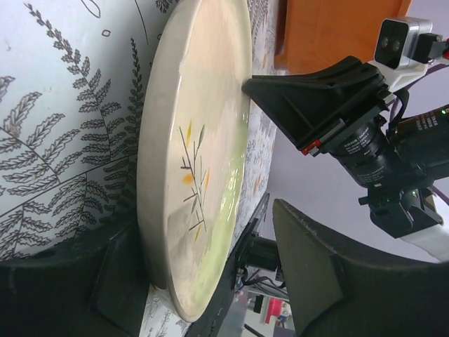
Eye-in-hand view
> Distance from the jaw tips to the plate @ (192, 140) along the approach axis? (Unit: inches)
1.3 inches
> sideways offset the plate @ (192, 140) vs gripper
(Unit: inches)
left: 0.6 inches
